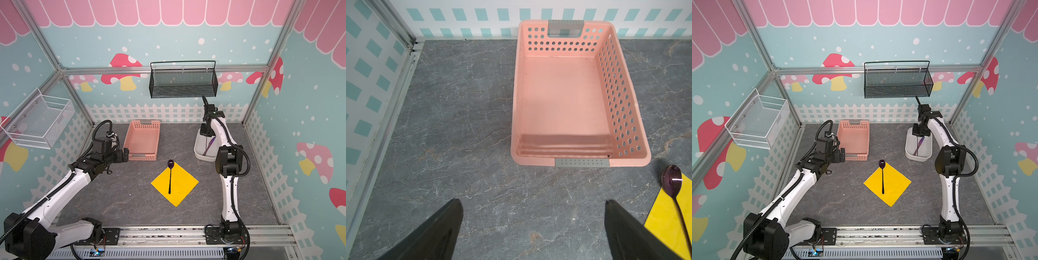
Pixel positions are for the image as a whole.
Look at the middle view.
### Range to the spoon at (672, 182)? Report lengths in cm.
The depth is 24.1 cm.

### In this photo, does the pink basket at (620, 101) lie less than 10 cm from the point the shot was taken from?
No

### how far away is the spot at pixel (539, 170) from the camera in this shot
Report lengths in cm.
28.7 cm from the camera.

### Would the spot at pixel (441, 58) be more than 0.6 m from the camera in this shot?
No

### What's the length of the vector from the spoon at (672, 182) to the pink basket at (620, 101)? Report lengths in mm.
It comes to 165 mm.

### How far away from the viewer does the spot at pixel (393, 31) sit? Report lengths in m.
The spot at pixel (393, 31) sits about 0.434 m away.

